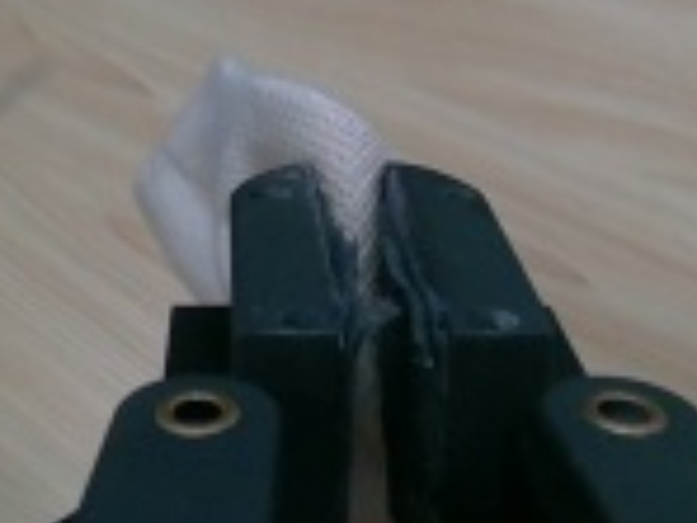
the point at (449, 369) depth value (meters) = 0.07
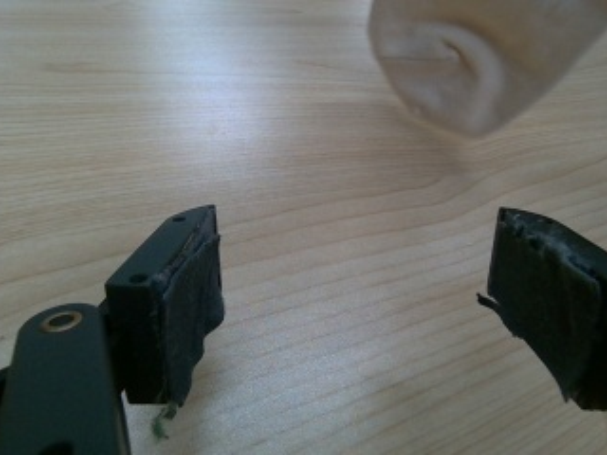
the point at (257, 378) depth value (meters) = 0.11
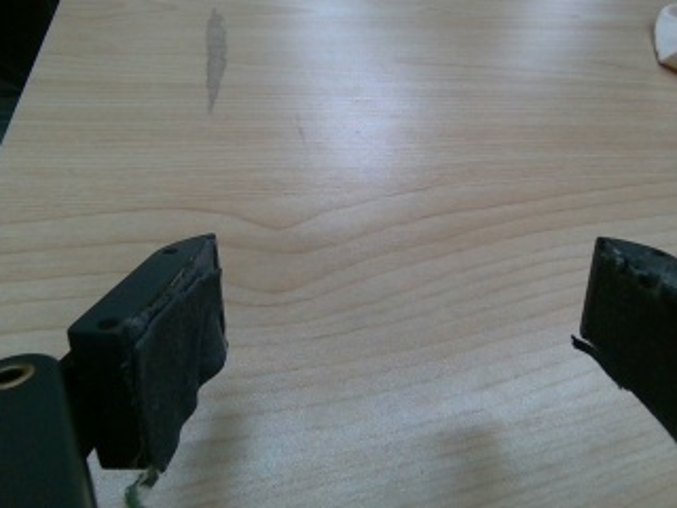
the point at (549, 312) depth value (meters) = 0.14
